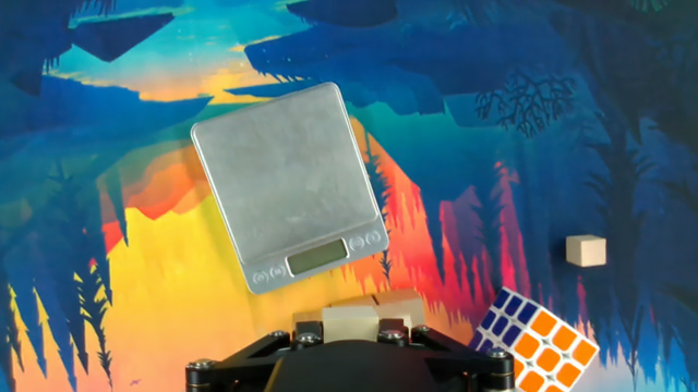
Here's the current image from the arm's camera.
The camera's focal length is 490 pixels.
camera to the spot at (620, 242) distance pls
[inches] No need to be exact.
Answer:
About 16 inches
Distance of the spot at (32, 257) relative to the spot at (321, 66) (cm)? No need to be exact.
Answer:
About 24 centimetres
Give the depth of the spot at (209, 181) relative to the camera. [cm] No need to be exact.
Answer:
About 34 centimetres
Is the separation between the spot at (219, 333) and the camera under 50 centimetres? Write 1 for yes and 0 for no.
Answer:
1
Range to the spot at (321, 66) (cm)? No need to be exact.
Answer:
About 35 centimetres
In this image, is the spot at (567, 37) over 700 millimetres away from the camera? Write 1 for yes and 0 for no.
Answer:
0
